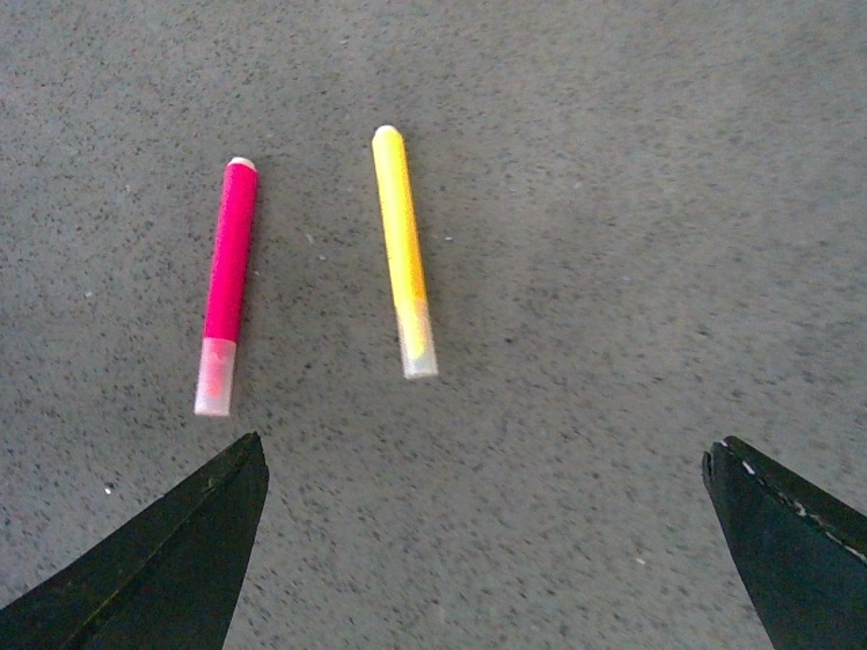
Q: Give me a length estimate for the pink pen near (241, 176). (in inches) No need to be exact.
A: roughly 5 in
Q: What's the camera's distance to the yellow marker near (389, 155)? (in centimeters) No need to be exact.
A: roughly 27 cm
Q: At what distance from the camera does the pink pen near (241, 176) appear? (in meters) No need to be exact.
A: roughly 0.28 m
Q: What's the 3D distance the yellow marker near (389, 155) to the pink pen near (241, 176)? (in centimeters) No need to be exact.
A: roughly 8 cm
